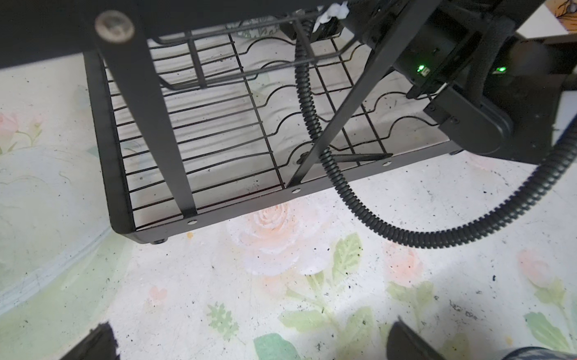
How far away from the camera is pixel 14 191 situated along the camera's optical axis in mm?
245

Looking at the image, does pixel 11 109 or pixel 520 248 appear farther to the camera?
pixel 520 248

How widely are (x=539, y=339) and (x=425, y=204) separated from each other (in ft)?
0.553

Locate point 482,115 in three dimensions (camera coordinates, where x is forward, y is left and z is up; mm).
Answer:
(212, -132, 41)

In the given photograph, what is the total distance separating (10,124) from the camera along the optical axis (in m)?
0.263

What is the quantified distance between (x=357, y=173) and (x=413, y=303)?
5.70 inches

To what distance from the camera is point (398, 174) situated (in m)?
0.354

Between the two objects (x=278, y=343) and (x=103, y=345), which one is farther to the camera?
(x=278, y=343)

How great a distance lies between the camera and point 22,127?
0.266 meters

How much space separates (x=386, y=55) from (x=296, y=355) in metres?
0.251

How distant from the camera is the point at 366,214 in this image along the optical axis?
0.665ft

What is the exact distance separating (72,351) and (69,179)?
26.0 centimetres

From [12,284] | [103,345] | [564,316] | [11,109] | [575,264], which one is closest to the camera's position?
[103,345]

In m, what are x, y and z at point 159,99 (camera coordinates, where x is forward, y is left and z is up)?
(0.087, 0.043, 0.025)

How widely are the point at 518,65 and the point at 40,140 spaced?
1.384 feet

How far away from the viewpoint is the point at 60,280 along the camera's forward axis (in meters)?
0.233

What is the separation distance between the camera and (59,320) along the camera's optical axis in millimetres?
223

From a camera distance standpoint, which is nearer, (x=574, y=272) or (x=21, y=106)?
(x=21, y=106)

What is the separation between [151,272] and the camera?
254mm

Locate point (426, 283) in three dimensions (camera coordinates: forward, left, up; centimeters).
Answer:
(31.8, -14.5, -10.5)

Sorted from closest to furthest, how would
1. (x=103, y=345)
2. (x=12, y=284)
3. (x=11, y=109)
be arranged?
(x=103, y=345)
(x=12, y=284)
(x=11, y=109)

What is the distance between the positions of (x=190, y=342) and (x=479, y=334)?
0.295 meters

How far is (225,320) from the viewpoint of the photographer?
258 mm
